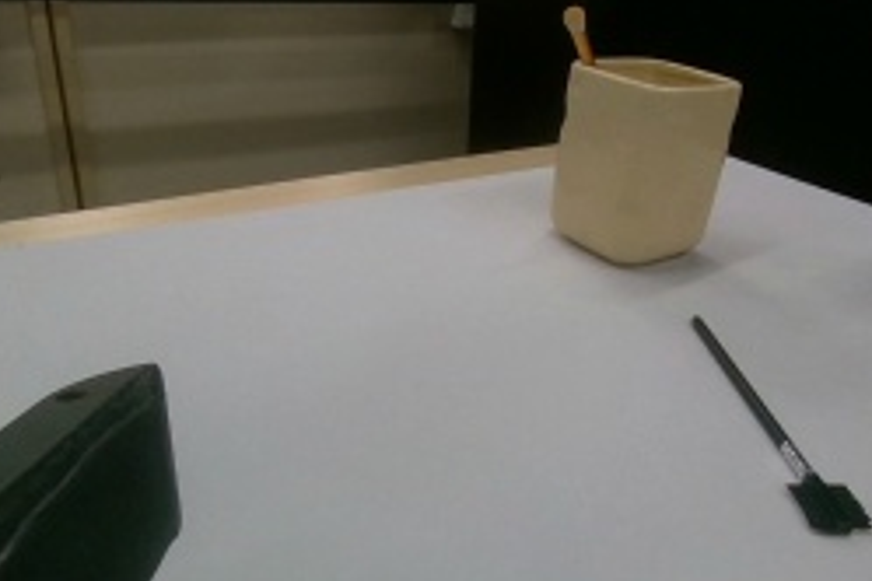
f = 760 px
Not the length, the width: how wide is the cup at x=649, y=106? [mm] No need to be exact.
Around 98 millimeters across.
